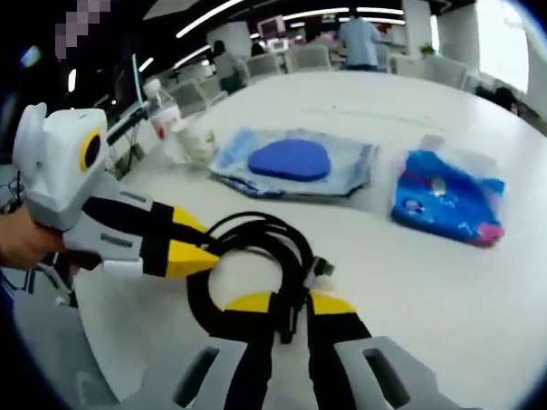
(1) Report the depth value at the bottle at (x=161, y=115).
Solution: Maybe 26.8 centimetres.
(2) What's the distance to the cup at (x=198, y=142) from the camera position?
Solution: Approximately 26.1 centimetres.
(3) What's the 3D distance the cup at (x=198, y=142) to the bottle at (x=161, y=115)?
Solution: 10.6 centimetres or so.
(4) Give me the range from the camera to the spot at (x=301, y=52).
Solution: That's 178.6 centimetres.
(5) Depth reading at the spot at (x=290, y=195)?
Solution: Close to 20.4 centimetres.
(6) Has the spot at (x=157, y=161) got more than 20 centimetres of space between it and the camera?
Solution: yes
(7) What's the spatial distance between the spot at (x=157, y=161) and the spot at (x=290, y=195)?
Solution: roughly 39.3 centimetres
(8) distance from camera to the spot at (x=229, y=259)?
Solution: 16.7 centimetres, roughly.
